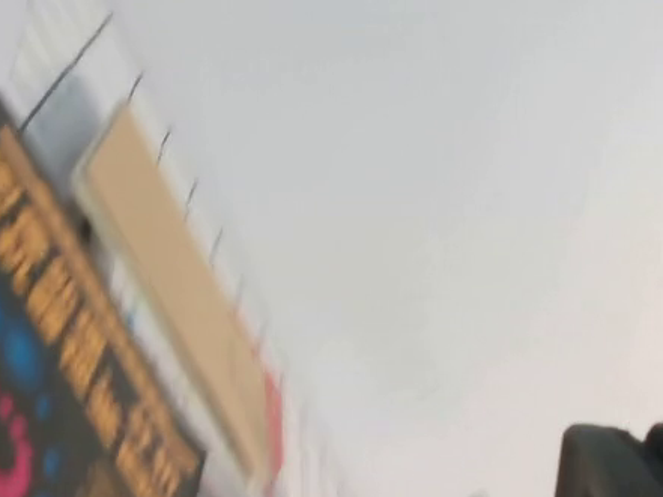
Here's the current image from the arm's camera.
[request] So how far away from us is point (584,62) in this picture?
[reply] about 80.7 centimetres
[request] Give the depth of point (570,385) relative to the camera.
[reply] about 96.3 centimetres
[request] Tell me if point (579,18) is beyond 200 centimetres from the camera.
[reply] no
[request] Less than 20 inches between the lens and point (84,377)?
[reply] yes
